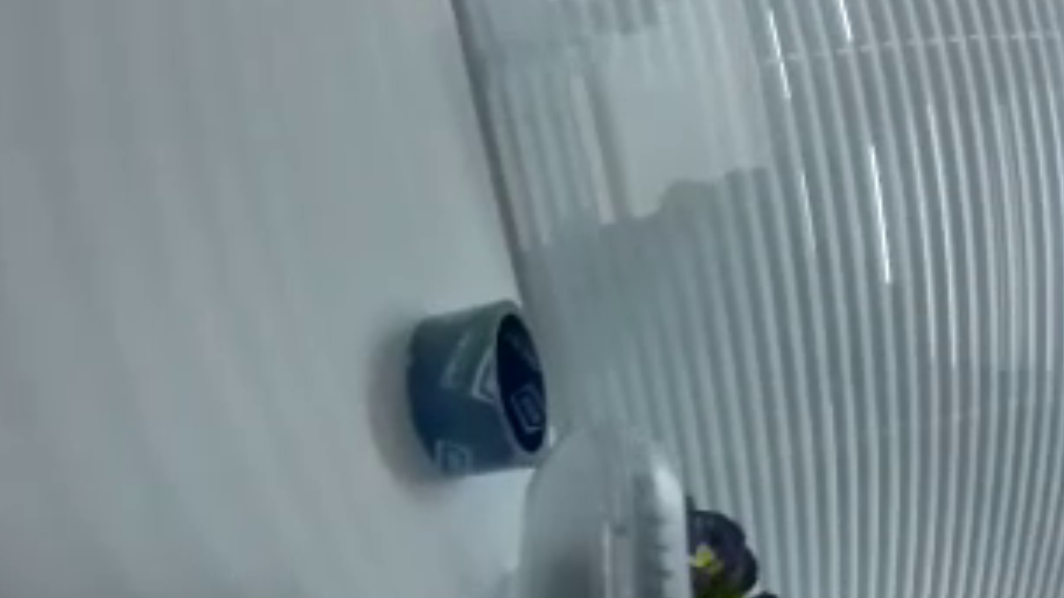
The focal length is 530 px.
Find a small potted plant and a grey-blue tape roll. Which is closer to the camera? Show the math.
Small potted plant: pixel (726, 582), depth ≈ 29.7 cm
Grey-blue tape roll: pixel (474, 393), depth ≈ 25.7 cm
Depths: 25.7 < 29.7
Closer to the camera: grey-blue tape roll
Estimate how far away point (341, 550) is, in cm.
19.8
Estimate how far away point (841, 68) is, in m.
0.376
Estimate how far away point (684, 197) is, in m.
0.432
